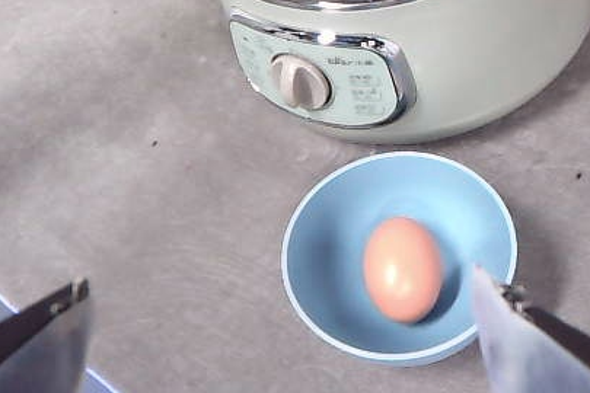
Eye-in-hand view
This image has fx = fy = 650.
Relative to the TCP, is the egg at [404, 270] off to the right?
yep
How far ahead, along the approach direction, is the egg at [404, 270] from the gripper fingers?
~19.1 centimetres
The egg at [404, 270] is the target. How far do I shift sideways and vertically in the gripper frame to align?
right 6.2 centimetres, then down 10.4 centimetres
